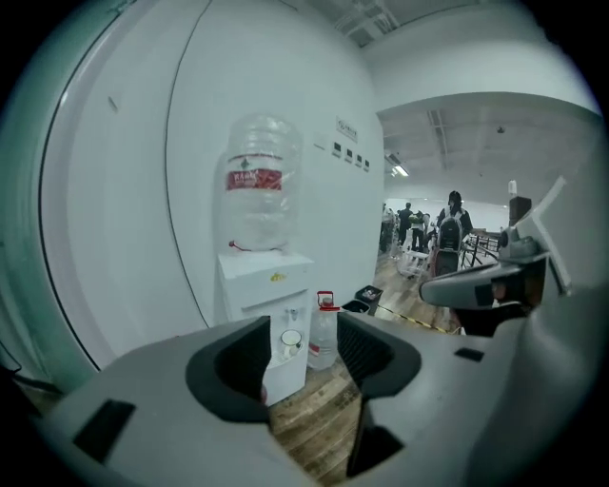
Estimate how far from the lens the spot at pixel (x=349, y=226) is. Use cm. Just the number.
107.3
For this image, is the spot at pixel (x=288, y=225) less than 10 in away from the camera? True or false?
false
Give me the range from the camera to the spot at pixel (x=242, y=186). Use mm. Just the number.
372
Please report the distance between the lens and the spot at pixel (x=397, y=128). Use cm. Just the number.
263.0
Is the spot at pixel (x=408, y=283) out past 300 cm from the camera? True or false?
false
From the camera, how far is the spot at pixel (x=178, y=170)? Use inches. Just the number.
14.9
